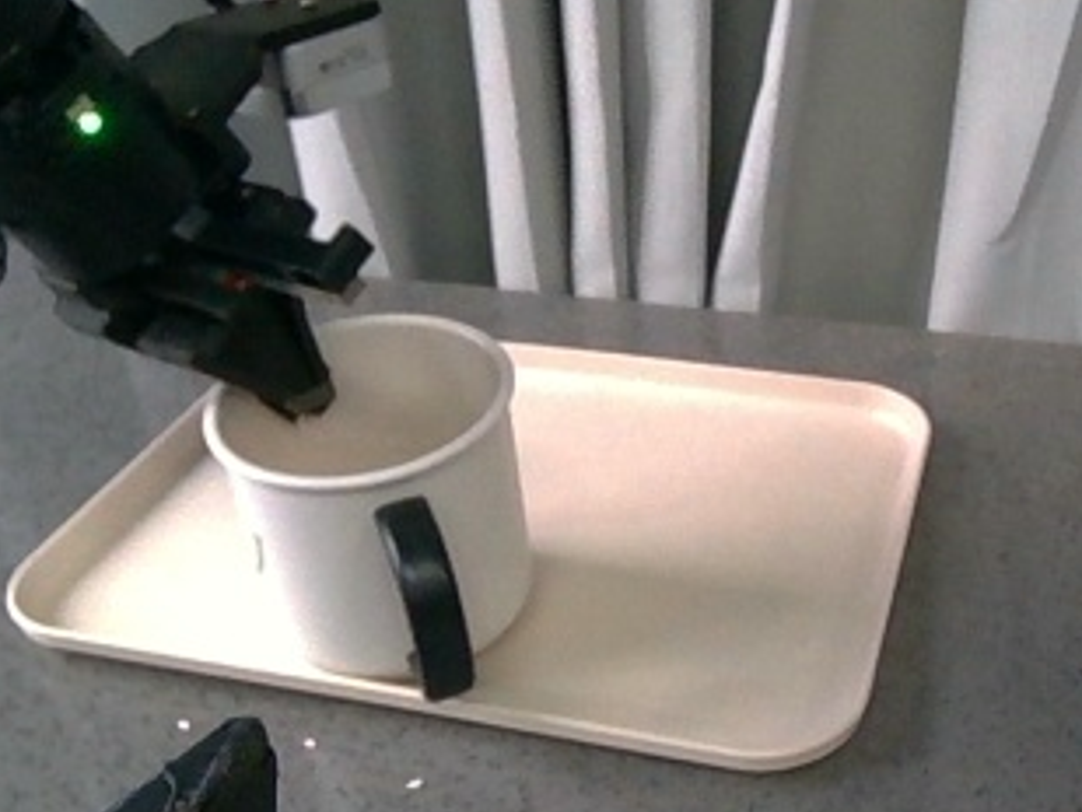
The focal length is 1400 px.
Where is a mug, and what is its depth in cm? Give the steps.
Location: (383, 516)
Edges: (265, 566), (515, 456)
Size in pixels = sqrt((515 - 265)^2 + (566 - 456)^2) = 273 px
True size: about 8.5 cm
Distance = focal length * true size / size in pixels = 1400 * 8.5 / 273 = 43.6 cm
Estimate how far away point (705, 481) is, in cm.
56.0
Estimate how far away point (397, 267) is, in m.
0.733
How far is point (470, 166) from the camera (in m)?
0.707
